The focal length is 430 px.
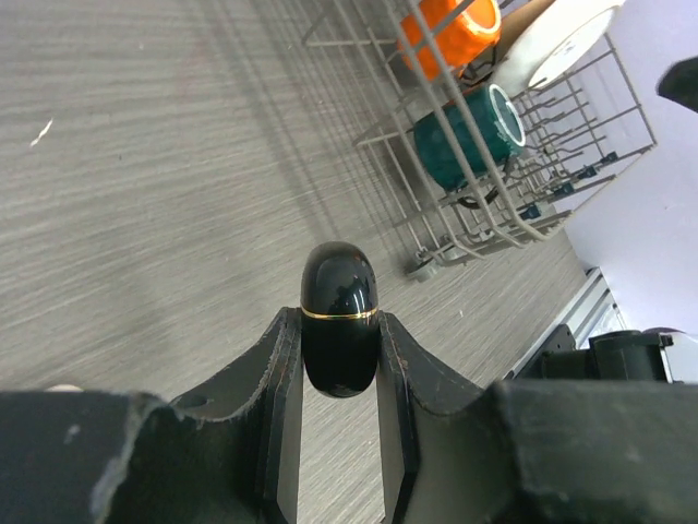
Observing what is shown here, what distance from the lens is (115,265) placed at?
28.5 centimetres

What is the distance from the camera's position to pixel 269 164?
38.6 centimetres

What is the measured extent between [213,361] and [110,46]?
0.253 meters

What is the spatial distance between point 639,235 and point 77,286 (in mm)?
778

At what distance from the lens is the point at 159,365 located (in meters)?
0.285

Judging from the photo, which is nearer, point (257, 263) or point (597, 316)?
point (257, 263)

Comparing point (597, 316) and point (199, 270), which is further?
point (597, 316)

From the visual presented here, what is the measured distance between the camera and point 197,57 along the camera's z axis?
371 millimetres

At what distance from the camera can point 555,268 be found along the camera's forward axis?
2.195 ft

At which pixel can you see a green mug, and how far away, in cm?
[438,151], 43.4 cm

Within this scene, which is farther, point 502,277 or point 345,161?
point 502,277

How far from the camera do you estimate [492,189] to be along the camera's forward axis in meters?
0.435

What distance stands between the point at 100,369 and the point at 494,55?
51.1 centimetres

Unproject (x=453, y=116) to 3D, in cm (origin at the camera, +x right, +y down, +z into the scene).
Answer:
(10.2, -14.7, 42.4)

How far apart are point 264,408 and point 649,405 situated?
2.16 inches

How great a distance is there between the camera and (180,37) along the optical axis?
1.199ft

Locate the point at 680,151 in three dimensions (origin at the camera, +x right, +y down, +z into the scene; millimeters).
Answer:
(483, -166, 619)

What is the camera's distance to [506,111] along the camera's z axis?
0.426m
